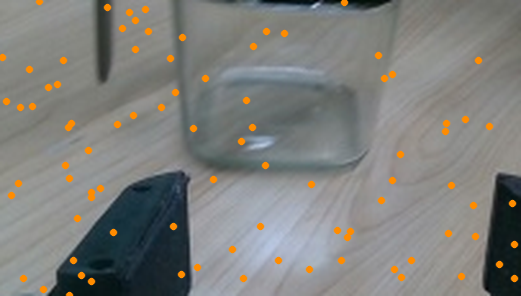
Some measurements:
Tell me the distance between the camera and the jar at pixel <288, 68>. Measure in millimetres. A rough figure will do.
179

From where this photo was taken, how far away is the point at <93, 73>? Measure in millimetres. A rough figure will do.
256

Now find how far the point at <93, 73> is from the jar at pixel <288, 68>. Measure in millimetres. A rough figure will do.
114

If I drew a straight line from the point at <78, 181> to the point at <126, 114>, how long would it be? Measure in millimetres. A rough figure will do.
42

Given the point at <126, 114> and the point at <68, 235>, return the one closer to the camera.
point at <68, 235>

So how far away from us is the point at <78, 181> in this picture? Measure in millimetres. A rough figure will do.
201

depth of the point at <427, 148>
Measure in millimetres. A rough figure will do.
222

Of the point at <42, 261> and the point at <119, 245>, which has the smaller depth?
point at <119, 245>

